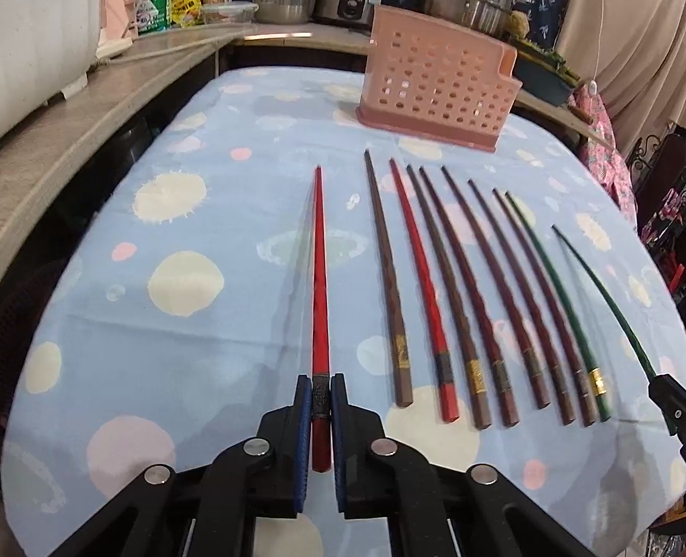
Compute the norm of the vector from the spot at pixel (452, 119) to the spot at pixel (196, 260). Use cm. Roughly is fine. 32 cm.
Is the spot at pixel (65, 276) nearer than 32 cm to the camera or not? Yes.
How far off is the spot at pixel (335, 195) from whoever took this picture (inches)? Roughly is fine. 10 in.
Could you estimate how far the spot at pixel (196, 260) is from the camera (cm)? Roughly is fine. 19 cm.
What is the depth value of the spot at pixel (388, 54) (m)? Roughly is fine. 0.28 m.
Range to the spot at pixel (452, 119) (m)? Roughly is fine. 0.34 m.
